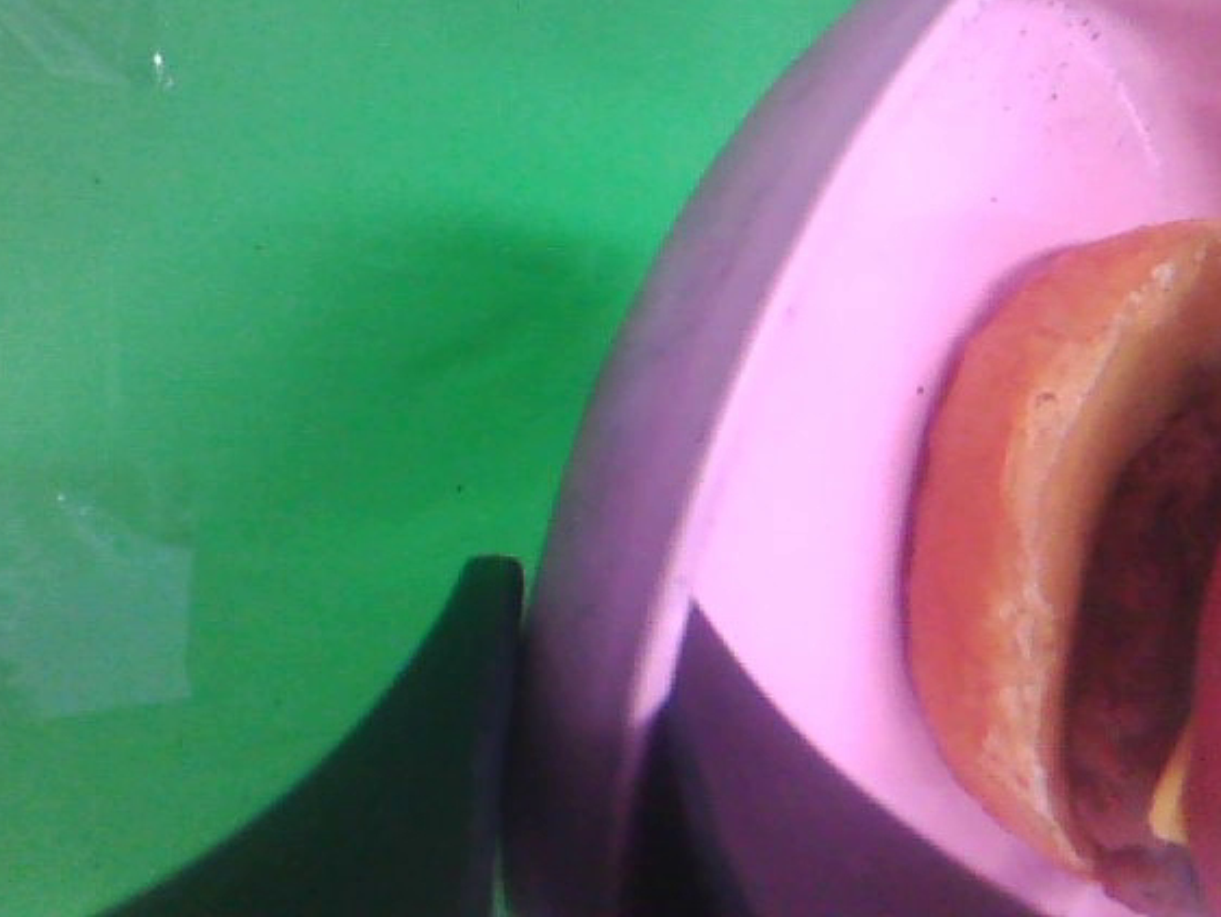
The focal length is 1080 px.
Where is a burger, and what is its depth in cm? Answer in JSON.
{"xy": [1083, 581], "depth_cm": 14.6}
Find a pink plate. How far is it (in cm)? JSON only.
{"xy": [1046, 90], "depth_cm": 15.5}
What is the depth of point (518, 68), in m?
0.297
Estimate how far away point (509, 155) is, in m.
0.301
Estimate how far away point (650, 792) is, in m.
0.085
